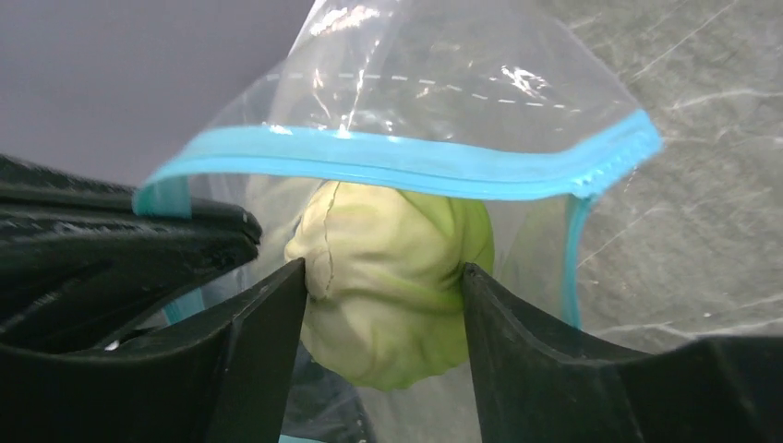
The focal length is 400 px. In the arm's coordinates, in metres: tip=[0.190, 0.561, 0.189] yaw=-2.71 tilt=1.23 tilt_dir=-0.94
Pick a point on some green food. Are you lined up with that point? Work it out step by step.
Green food: pixel (384, 240)
Where the gripper would land, going straight down: (383, 269)
Error right in the image ≈ 0.011 m
Error up in the image ≈ 0.006 m
Image right, in the arm's axes = (cos(yaw), sin(yaw)) = (cos(-2.71), sin(-2.71)) = (-0.908, -0.418)
Image up, in the arm's axes = (-sin(yaw), cos(yaw)) = (0.418, -0.908)
Move = error right · image right + error up · image up = 0.011 · (-0.908, -0.418) + 0.006 · (0.418, -0.908) = (-0.007, -0.010) m
Goal = tip + move = (0.190, 0.561) + (-0.007, -0.010) = (0.183, 0.551) m
Length of the move = √((-0.007)² + (-0.010)²) = 0.012 m
Lined up (within 0.02 m)? 0.012 < 0.02, so yes
